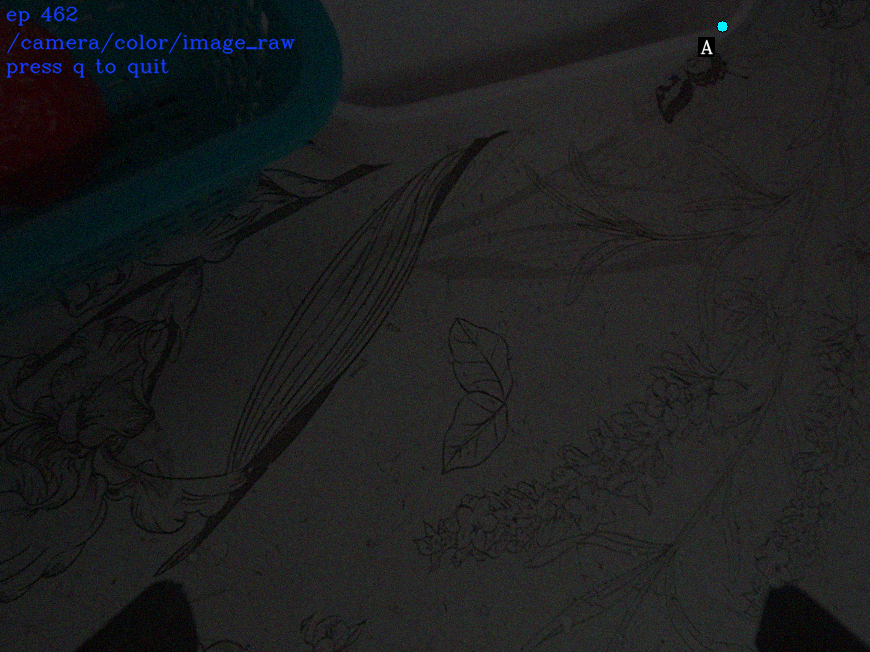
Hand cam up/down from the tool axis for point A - up
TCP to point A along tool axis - 24 centimetres
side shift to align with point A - 11 centimetres to the right
